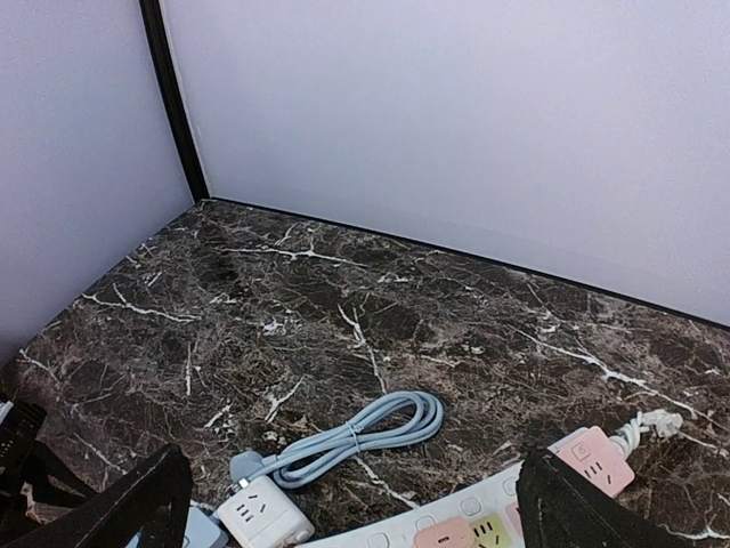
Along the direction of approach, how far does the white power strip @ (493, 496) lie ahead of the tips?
The white power strip @ (493, 496) is 11.4 cm ahead.
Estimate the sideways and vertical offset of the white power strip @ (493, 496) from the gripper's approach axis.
In the gripper's own frame, pointing the fingers straight at the white power strip @ (493, 496) calls for a shift of 11.9 cm to the right and 20.7 cm down.
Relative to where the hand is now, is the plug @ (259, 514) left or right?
My answer: left.
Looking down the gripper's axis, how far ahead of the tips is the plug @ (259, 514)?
The plug @ (259, 514): 9.6 cm.
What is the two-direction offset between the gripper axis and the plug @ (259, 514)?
The sideways and vertical offset from the gripper's axis to the plug @ (259, 514) is 7.7 cm to the left and 20.1 cm down.
